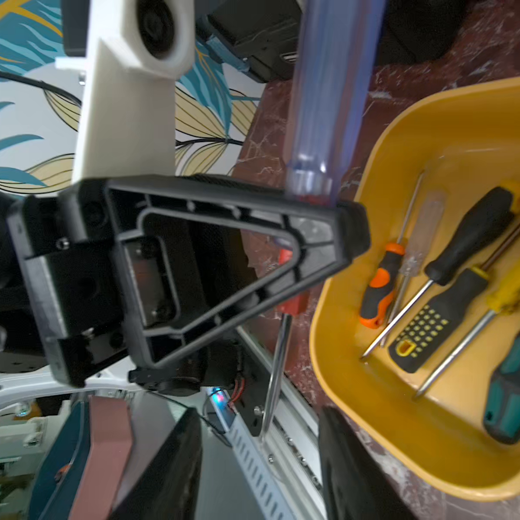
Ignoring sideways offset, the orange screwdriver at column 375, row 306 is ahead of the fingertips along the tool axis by 16 centimeters.
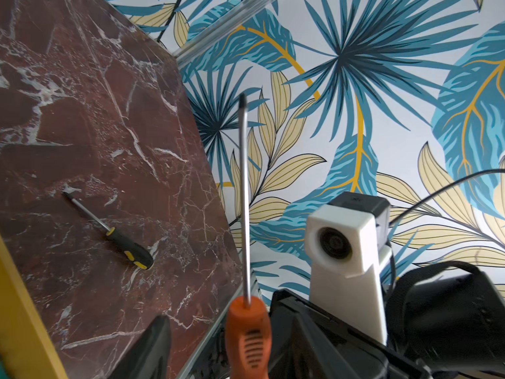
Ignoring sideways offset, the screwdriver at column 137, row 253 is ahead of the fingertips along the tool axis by 20 centimeters.
